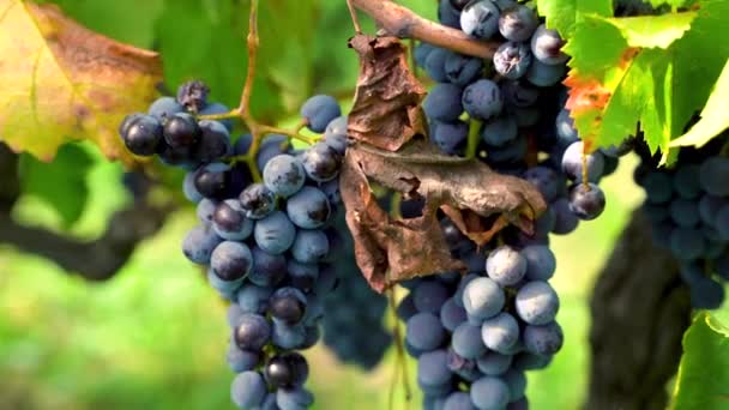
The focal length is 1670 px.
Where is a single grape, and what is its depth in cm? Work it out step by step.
Pixel: (308, 207)
Edge pixels: (287, 209), (330, 207)
Apparent span = √((330 - 287)² + (209 - 207)²) = 43 px
Real span ≈ 1.4 cm
Depth = focal length · real span / apparent span = 1670 · 1.4 / 43 = 54.4 cm
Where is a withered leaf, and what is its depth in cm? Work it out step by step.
Pixel: (438, 192)
Edge pixels: (347, 216), (541, 197)
Apparent span = √((541 - 347)² + (216 - 197)²) = 195 px
Real span ≈ 6.2 cm
Depth = focal length · real span / apparent span = 1670 · 6.2 / 195 = 53.1 cm
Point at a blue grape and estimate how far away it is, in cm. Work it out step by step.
Pixel: (537, 302)
Edge pixels: (526, 283), (548, 321)
Apparent span = √((548 - 526)² + (321 - 283)²) = 44 px
Real span ≈ 1.4 cm
Depth = focal length · real span / apparent span = 1670 · 1.4 / 44 = 53.1 cm
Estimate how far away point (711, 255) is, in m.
0.631
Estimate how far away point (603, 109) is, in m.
0.495
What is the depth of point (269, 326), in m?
0.561
